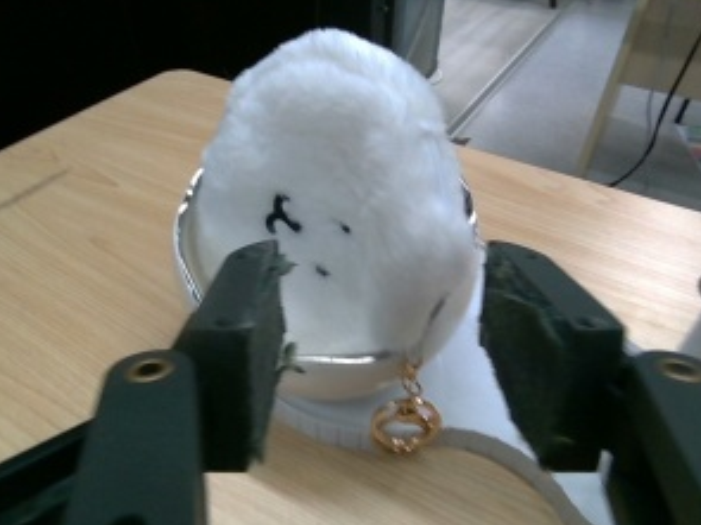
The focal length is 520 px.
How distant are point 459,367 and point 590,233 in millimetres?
167

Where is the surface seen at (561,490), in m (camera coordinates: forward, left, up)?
(0.219, -0.088, -0.096)

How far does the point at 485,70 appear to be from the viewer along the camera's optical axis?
86.68 inches

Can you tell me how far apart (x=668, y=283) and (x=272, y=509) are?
0.897ft

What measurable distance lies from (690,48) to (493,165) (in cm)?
108.1

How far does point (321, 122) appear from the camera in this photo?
0.184 m

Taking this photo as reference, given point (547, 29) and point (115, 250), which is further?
point (547, 29)

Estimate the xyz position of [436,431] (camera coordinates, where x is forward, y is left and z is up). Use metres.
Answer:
(0.228, -0.037, -0.074)

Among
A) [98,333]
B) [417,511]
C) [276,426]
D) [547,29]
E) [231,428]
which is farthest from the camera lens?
[547,29]

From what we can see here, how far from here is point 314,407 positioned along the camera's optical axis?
24.5cm

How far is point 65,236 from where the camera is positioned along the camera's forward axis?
352mm

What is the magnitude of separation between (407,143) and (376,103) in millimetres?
17

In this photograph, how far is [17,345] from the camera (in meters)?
0.283

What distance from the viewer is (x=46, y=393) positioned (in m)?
0.262

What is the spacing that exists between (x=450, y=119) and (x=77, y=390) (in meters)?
1.792

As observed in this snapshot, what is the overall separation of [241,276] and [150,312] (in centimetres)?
24.2

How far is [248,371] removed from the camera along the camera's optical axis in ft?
0.235

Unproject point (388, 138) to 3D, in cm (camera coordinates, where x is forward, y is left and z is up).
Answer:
(16.9, -1.2, 4.1)

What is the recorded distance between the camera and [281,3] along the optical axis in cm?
129.3

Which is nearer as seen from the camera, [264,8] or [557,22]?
[264,8]

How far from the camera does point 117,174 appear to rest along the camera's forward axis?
0.407 meters

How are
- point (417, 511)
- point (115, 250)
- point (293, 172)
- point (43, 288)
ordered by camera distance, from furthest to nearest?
point (115, 250)
point (43, 288)
point (417, 511)
point (293, 172)

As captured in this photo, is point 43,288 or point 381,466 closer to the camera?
point 381,466
